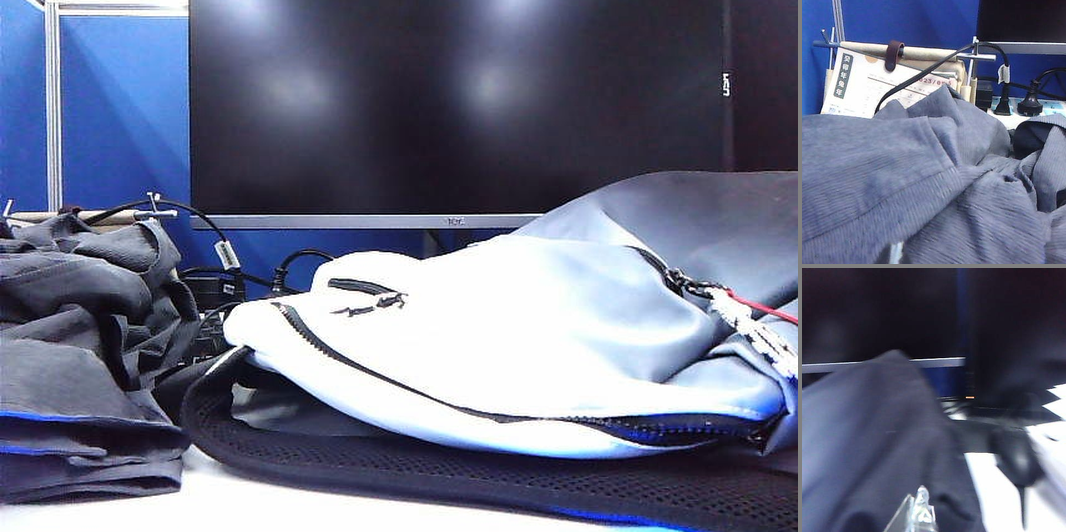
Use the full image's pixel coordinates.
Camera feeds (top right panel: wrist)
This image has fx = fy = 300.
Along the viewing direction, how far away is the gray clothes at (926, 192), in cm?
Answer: 15.2 centimetres
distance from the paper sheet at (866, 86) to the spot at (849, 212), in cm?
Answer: 26.8 centimetres
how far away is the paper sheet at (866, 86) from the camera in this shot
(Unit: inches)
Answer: 15.7 inches
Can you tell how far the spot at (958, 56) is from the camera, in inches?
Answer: 14.8 inches
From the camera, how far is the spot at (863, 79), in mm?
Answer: 400 millimetres
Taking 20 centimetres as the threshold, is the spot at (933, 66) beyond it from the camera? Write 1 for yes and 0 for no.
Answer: 1
